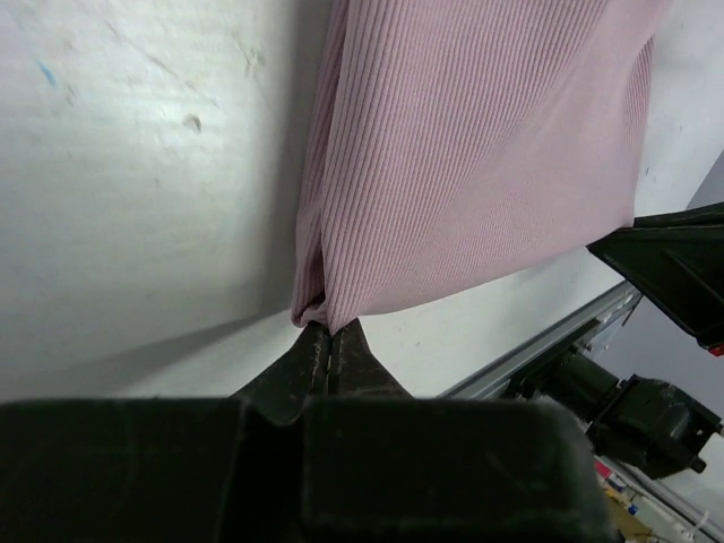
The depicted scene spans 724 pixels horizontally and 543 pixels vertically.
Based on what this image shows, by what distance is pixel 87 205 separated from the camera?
0.095 m

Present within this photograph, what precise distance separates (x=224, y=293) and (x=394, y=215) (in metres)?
0.056

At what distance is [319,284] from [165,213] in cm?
4.9

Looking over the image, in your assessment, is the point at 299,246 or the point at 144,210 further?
the point at 299,246

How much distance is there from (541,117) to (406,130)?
2.64 inches

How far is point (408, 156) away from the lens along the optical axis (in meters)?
0.127

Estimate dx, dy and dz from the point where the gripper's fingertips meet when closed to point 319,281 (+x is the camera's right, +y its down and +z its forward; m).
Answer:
(-0.005, -0.015, -0.014)

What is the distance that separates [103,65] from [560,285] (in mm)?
372

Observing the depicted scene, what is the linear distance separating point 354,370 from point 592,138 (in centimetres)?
17.2

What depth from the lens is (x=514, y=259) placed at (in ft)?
0.639

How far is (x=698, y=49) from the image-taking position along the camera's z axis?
29.4 centimetres

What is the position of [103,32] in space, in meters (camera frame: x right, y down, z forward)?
(-0.046, -0.045, 0.081)

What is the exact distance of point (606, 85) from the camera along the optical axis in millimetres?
191

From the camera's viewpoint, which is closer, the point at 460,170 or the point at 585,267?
the point at 460,170

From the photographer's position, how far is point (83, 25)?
0.258 feet

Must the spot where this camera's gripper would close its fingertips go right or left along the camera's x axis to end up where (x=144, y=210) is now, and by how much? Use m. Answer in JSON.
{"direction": "left", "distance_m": 0.044}

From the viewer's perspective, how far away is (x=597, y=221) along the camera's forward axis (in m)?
0.224

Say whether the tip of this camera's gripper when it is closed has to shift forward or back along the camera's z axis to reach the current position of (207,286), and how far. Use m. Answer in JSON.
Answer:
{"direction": "back", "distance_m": 0.021}

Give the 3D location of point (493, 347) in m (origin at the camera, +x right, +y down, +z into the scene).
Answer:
(0.109, 0.056, 0.344)

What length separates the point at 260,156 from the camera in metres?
0.117

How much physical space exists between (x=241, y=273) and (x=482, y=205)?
9.1 cm

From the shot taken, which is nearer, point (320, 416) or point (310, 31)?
point (320, 416)

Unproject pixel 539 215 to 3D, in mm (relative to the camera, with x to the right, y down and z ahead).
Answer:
(81, -26, 194)

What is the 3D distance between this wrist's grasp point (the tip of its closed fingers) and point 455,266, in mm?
52

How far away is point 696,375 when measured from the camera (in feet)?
2.182

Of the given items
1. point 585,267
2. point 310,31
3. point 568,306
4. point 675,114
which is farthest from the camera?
point 568,306

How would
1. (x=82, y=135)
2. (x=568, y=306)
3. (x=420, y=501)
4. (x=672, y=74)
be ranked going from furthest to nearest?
(x=568, y=306) → (x=672, y=74) → (x=82, y=135) → (x=420, y=501)
